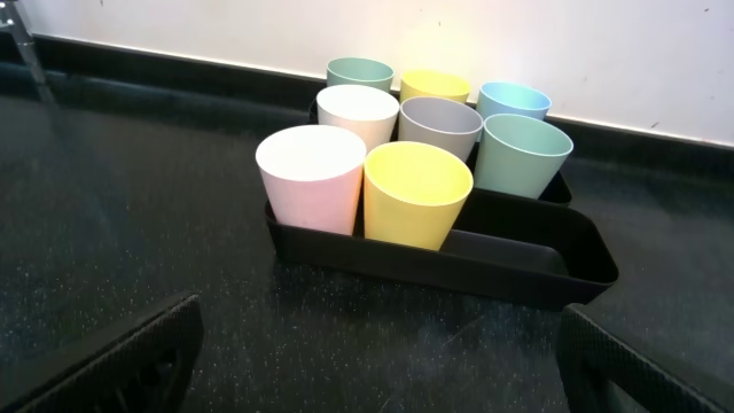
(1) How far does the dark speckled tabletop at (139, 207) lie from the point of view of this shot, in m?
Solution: 0.329 m
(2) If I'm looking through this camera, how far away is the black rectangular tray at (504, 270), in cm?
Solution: 25.6 cm
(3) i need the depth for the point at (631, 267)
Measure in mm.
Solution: 326 mm
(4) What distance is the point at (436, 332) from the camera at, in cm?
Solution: 25.7 cm
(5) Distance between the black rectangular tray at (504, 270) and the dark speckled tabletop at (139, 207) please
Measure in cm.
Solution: 30.8 cm
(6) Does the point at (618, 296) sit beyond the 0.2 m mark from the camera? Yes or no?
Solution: Yes
